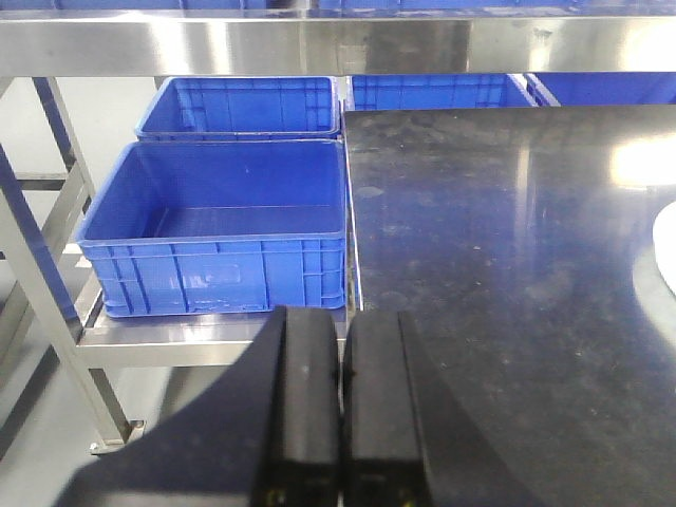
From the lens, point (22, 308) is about 1211 millimeters away.
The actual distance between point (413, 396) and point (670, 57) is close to 631 millimeters.
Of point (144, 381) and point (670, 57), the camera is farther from point (144, 381).
